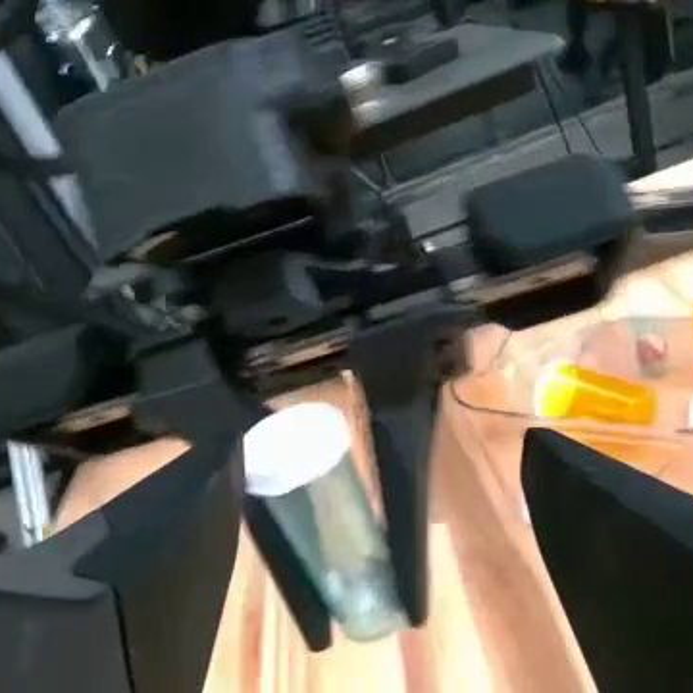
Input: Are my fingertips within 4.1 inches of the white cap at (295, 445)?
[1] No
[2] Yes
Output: [2] Yes
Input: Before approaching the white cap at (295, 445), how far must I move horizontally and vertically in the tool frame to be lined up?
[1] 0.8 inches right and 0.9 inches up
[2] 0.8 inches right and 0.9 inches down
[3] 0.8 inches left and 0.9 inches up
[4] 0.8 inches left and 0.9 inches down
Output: [4] 0.8 inches left and 0.9 inches down
